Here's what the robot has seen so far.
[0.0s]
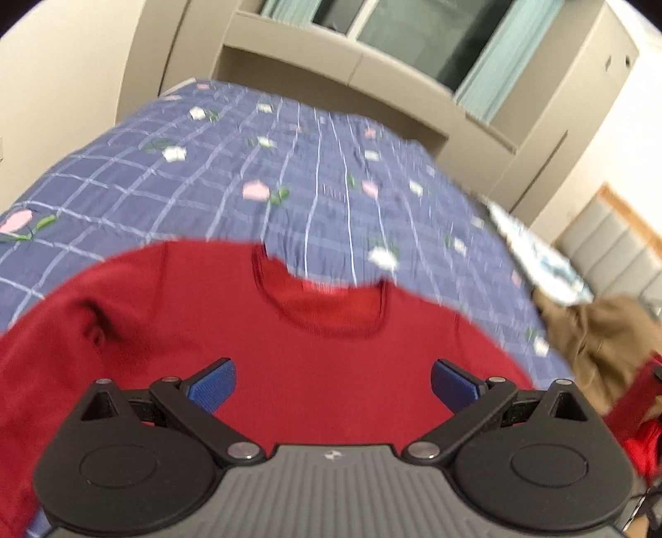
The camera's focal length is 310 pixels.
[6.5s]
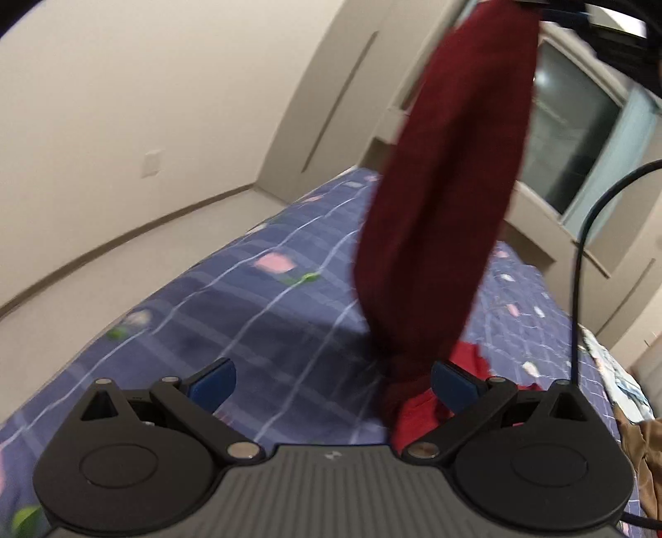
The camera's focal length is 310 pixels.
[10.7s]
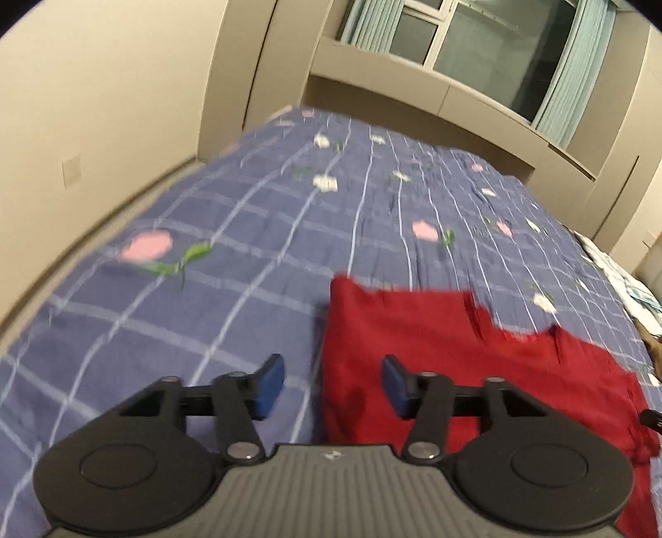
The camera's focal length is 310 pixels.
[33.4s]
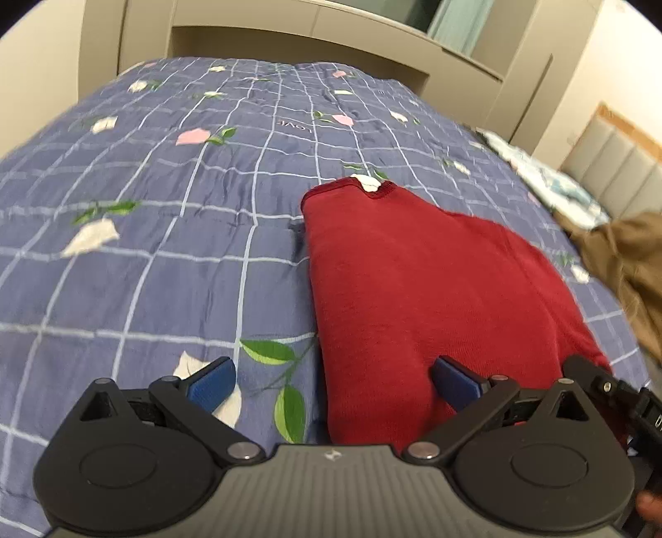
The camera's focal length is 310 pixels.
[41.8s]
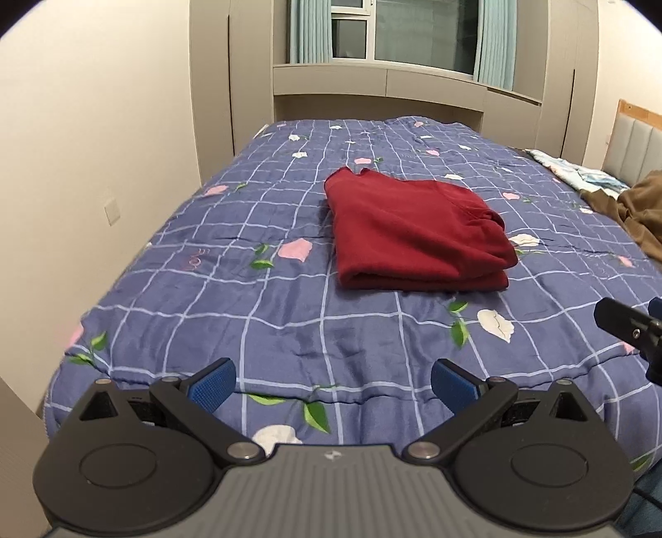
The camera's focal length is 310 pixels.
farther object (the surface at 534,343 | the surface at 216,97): surface at 216,97
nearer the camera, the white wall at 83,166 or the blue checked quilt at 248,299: blue checked quilt
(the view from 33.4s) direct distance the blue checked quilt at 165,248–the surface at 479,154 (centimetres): 66.3
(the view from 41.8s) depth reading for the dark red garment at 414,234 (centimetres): 30.9
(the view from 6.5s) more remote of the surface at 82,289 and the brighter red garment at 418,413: surface at 82,289
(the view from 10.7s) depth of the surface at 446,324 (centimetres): 26.7
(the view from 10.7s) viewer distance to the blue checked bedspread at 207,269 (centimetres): 23.8
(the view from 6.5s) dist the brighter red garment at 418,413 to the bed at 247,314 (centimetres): 19.1
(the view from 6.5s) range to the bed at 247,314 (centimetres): 29.1
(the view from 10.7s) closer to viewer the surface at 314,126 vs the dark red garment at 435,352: dark red garment at 435,352
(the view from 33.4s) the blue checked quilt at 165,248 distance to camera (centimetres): 19.5
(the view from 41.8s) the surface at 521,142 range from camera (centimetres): 171.8
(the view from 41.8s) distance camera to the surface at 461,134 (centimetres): 112.3
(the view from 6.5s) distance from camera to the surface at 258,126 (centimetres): 146.2
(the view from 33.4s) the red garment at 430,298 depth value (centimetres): 16.9
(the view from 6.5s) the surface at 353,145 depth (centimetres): 161.8
